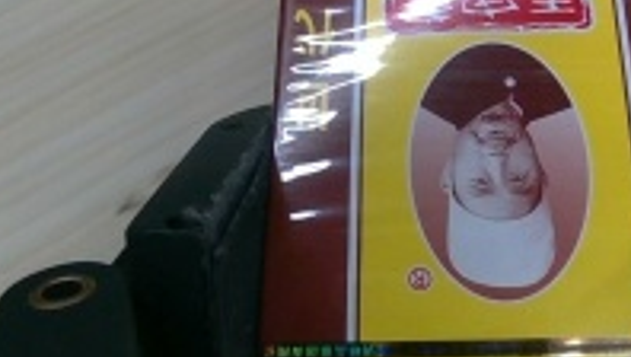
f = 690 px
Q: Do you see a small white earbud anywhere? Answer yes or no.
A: no
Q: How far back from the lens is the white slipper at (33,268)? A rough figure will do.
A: not visible
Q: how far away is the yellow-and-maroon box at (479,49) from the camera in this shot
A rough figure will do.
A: about 3 inches
